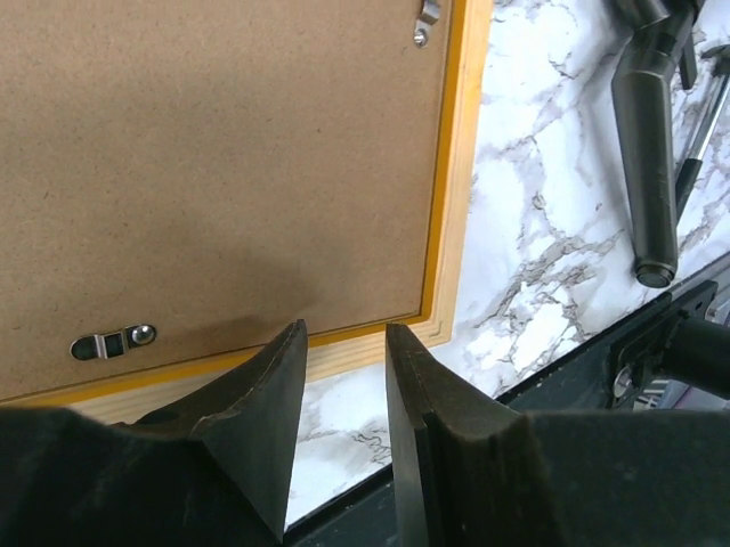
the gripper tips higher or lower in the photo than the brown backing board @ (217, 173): Lower.
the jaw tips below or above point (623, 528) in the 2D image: Above.
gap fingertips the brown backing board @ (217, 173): 66mm.
